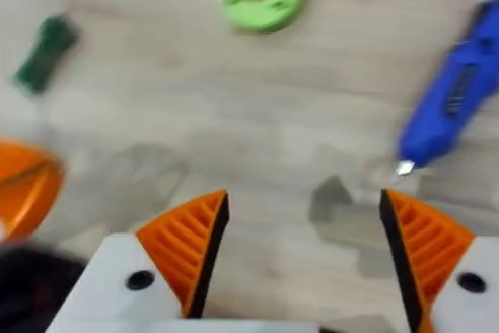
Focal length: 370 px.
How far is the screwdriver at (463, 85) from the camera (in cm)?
31.8
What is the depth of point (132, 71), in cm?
44.6
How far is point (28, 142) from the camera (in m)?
0.489
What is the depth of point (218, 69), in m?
0.418
